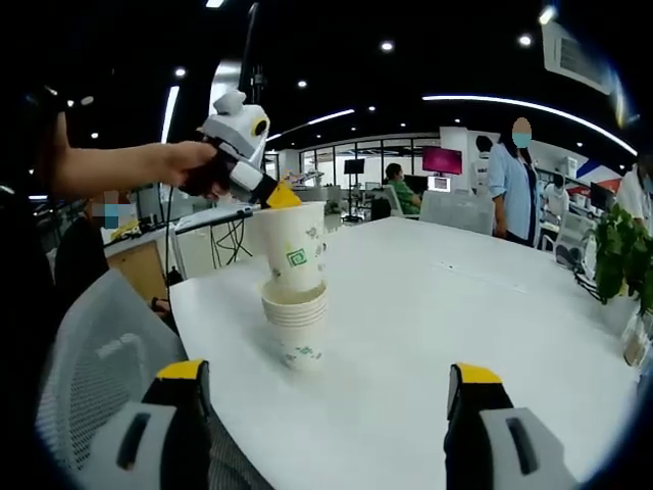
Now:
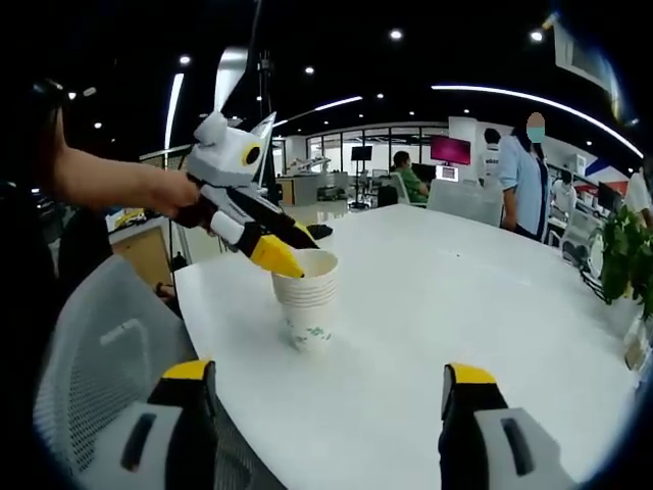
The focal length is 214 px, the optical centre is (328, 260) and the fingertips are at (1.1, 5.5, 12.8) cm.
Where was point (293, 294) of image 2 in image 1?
[282, 314]
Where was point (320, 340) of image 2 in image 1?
[310, 359]
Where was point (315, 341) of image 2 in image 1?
[305, 360]
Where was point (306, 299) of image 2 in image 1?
[295, 319]
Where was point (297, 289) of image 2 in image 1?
[286, 309]
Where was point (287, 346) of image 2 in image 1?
[278, 363]
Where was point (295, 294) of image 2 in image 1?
[284, 314]
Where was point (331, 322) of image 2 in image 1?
[322, 337]
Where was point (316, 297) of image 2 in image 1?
[306, 317]
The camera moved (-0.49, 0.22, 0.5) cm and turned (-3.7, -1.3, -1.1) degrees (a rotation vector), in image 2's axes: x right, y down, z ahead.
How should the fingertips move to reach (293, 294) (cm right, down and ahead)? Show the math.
In image 1: (282, 314)
Lens distortion: small
Corrected for the turn = (282, 314) rotated by (3.7, 1.3, 1.1) degrees = (287, 298)
Parallax in x = 287 − 293 = -6 px, too small to triangulate
Estimated depth ≈ 19.7 cm
Right of the camera = (x − centre x) × depth ÷ focal length = (293 − 328) × 19.7 ÷ 214 = -3.2 cm
Down from the camera = (y − centre y) × depth ÷ focal length = (294 − 260) × 19.7 ÷ 214 = 3.1 cm
Offset = (right, down, depth) − fingertips = (-3.2, 3.1, 19.7) − (1.1, 5.5, 12.8) = (-4.3, -2.4, 6.9) cm
Between the fingers? no
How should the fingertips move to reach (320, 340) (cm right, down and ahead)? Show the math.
In image 1: (310, 359)
Lens distortion: small
Corrected for the turn = (310, 359) rotated by (3.7, 1.3, 1.1) degrees = (314, 342)
Parallax in x = 314 − 320 = -6 px, too small to triangulate
Estimated depth ≈ 23.8 cm
Right of the camera ≈ -0.8 cm
Down from the camera ≈ 9.3 cm
Offset = (right, down, depth) − fingertips = (-0.8, 9.3, 23.8) − (1.1, 5.5, 12.8) = (-1.9, 3.8, 11.0) cm
Between the fingers? no
